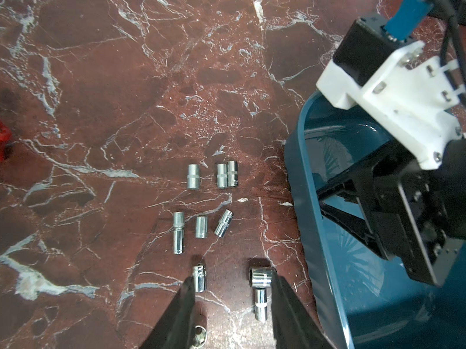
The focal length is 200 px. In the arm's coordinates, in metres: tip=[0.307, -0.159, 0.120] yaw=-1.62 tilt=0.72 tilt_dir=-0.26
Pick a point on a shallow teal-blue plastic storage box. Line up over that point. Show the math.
Shallow teal-blue plastic storage box: at (379, 309)
Spot straight below the gripper: (215, 253)
Gap right in the picture ≈ 0.171 m
Gap up in the picture ≈ -0.056 m
Picture right, in the arm's axes = (cos(yaw), sin(yaw)) = (cos(-1.62), sin(-1.62)) = (-0.049, -0.999)
Picture up, in the arm's axes = (-sin(yaw), cos(yaw)) = (0.999, -0.049)
Move = gap right × picture right + gap up × picture up = 0.171 × (-0.049, -0.999) + (-0.056) × (0.999, -0.049) = (-0.064, -0.168) m
Goal = tip + move = (0.307, -0.159) + (-0.064, -0.168) = (0.243, -0.327) m
Length of the move = √((-0.064)² + (-0.168)²) = 0.180 m
Lined up already (within 0.02 m)? 0.180 ≥ 0.02, so no
